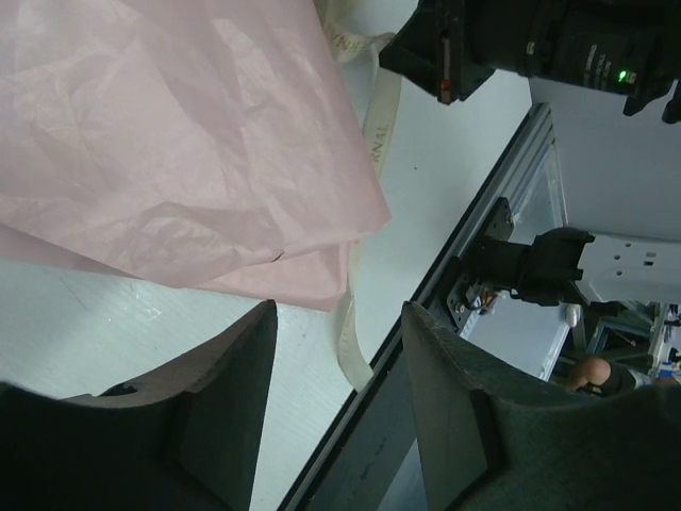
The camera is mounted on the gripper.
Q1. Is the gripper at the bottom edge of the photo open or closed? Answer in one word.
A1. Open

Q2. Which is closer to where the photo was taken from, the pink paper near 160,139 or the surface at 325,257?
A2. pink paper near 160,139

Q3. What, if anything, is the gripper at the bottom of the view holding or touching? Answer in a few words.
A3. Nothing between its fingers

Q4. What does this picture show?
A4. A robot's wrist camera looks past two dark gripper fingers at a sheet of thin pink material and a pale printed ribbon on a white table, with another black robot arm at the upper right.

